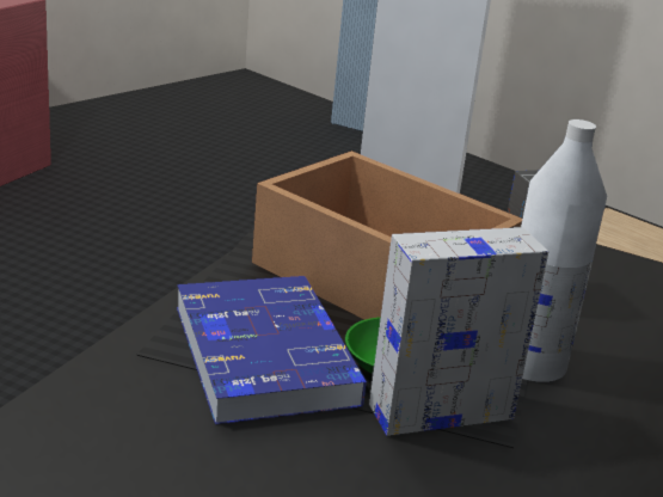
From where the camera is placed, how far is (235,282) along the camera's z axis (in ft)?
4.073

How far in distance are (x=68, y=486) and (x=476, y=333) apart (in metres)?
0.427

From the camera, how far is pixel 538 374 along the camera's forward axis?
1157 millimetres

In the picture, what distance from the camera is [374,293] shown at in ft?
4.033

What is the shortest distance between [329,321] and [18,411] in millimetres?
361

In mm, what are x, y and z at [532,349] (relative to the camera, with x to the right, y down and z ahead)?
(237, 119, 1144)

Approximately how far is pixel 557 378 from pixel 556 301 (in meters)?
0.111

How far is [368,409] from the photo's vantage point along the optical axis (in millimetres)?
1083

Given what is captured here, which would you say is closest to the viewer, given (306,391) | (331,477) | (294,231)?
(331,477)

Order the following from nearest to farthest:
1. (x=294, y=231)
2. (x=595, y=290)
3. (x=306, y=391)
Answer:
(x=306, y=391) → (x=294, y=231) → (x=595, y=290)

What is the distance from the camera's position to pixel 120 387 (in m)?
1.081

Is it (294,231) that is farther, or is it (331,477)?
(294,231)

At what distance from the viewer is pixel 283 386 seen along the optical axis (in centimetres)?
104.9

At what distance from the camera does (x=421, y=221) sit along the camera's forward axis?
1.388 metres

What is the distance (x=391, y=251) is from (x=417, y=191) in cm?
39.0

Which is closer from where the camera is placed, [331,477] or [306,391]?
[331,477]

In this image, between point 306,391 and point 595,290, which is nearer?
point 306,391

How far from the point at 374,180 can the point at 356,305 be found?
241mm

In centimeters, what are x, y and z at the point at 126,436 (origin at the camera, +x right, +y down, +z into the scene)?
(-20.9, 19.1, 100.8)

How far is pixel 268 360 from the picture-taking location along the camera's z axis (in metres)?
1.091

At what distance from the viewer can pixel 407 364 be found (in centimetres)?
100.6

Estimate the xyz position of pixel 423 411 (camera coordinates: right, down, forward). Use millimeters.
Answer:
(98, 174, 1042)

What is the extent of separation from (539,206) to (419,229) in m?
0.333
